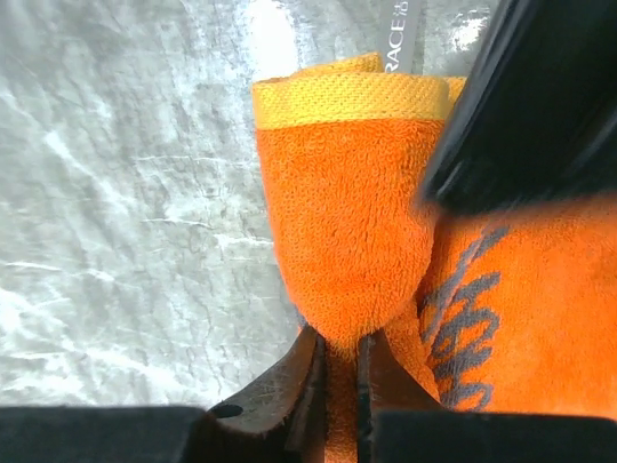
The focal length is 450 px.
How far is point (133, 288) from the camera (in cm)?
18.0
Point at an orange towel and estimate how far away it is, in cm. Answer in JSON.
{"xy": [525, 311], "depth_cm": 15.4}
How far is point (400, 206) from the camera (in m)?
0.12
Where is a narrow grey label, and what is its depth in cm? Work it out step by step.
Position in the image: (397, 33)
Edge pixels: (383, 34), (415, 36)
Span in the image = sqrt((415 - 383)^2 + (36 - 34)^2) = 32 px
Real span ≈ 1.0 cm
Depth = focal length * real span / span in the image = 450 * 1.0 / 32 = 14.1 cm
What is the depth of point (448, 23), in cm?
14.1
